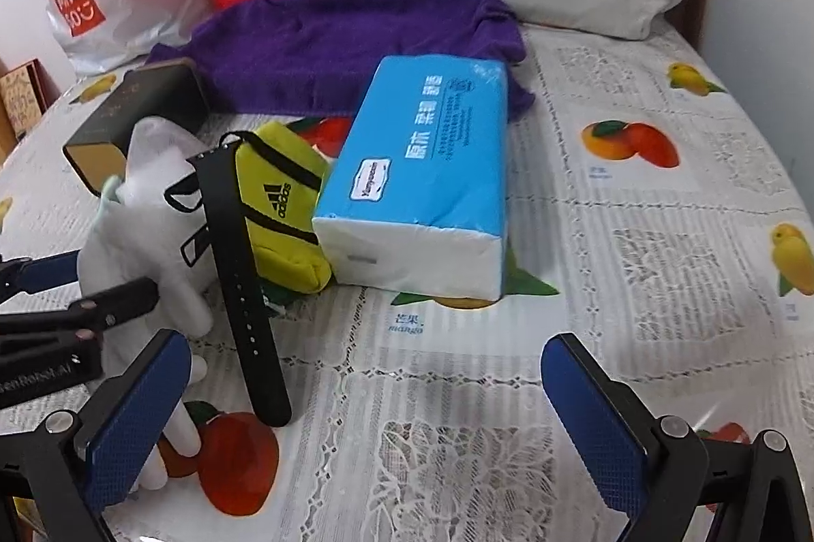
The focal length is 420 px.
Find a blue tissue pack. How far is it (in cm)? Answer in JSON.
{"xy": [424, 161], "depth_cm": 19.9}
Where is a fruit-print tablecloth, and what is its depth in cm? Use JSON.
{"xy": [697, 229], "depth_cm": 21.1}
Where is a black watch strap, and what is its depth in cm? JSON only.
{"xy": [241, 269], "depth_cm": 18.3}
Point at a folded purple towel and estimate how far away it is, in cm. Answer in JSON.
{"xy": [357, 45], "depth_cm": 41.7}
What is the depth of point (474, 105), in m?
0.225
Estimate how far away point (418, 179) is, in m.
0.193
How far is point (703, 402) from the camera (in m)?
0.143
